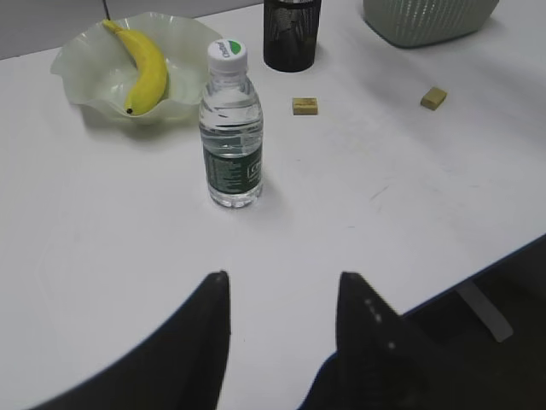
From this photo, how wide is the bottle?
About 2.2in
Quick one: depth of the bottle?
About 14.4in
